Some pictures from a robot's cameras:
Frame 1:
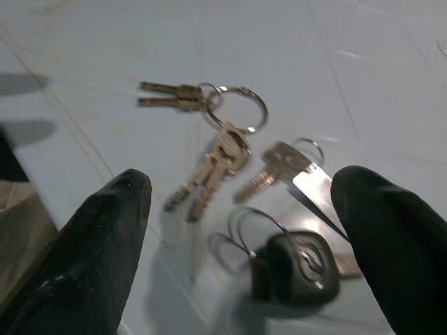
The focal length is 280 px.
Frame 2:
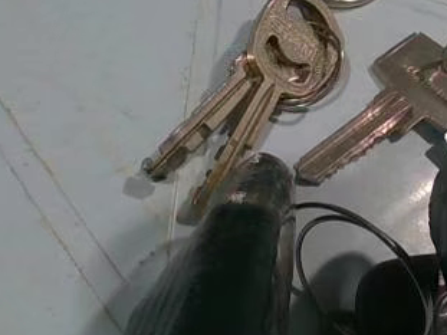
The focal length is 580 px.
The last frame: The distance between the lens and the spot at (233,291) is 2.6in.
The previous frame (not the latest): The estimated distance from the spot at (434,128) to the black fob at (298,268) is 7.0in.
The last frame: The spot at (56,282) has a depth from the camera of 4.3in.
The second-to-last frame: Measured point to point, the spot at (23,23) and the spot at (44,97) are 3.0in apart.
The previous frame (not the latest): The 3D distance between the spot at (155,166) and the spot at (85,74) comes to 3.3in.
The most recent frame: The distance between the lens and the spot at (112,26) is 5.3in.
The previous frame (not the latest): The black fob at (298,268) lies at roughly 4.9in from the camera.
